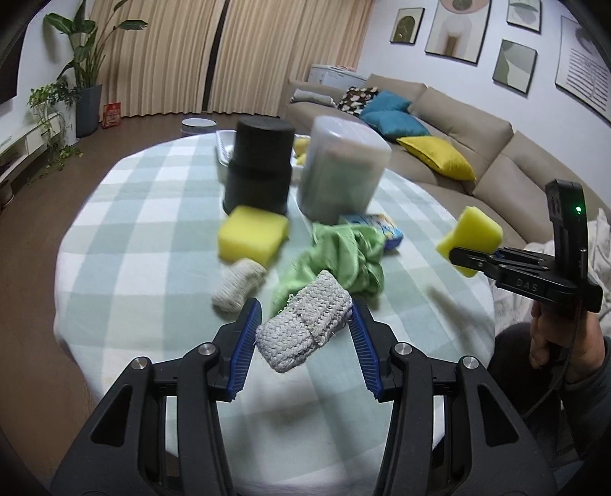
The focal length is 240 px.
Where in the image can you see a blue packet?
(382, 227)

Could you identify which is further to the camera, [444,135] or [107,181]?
[444,135]

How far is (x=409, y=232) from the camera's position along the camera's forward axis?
0.349 meters

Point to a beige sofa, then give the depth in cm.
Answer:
[458,126], 111.3 cm

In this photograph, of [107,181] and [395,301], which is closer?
[395,301]

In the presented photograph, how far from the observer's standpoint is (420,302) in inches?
9.35

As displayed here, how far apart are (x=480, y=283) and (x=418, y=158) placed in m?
1.025

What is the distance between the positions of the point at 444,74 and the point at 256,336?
2.169 metres

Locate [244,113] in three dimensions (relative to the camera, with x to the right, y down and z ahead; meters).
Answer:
(-0.737, -1.627, 2.559)

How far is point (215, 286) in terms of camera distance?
0.645 ft

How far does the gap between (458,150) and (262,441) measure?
5.115 feet

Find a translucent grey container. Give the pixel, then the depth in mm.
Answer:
(342, 172), 261 mm

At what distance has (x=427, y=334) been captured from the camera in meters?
0.204

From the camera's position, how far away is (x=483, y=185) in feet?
3.288

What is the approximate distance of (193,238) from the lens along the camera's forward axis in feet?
0.766

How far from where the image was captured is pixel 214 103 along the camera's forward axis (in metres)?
2.322

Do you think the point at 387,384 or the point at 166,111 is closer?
the point at 387,384

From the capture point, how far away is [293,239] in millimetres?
271

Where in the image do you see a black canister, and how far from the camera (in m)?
[259, 168], 0.241 m

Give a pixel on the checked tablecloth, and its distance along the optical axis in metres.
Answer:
(152, 214), 0.245 metres

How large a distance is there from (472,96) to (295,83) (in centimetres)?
153.5

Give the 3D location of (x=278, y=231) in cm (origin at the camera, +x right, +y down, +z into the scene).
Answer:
(-2.5, -1.2, 23.8)

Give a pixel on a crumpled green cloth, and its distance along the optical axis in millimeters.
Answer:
(344, 260), 172 millimeters
